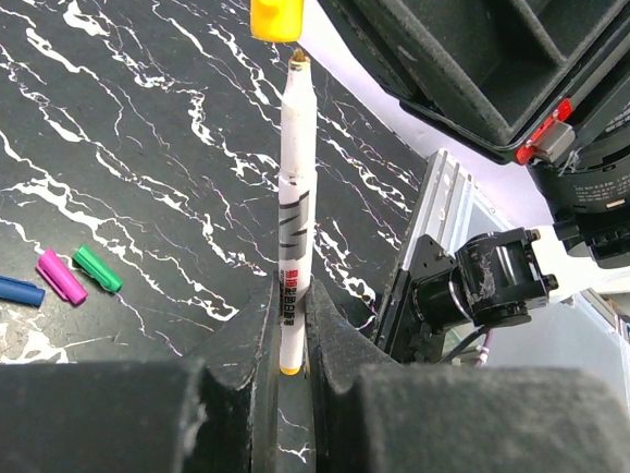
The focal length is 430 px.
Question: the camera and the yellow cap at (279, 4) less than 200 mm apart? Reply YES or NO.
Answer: YES

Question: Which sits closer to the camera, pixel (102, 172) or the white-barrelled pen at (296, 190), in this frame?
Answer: The white-barrelled pen at (296, 190)

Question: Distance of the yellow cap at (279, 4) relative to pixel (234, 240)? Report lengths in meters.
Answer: 0.323 m

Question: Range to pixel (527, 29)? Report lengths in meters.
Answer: 0.105 m

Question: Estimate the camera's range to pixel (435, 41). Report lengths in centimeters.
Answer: 9.5 cm

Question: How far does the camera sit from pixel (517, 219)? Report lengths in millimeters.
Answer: 729 mm

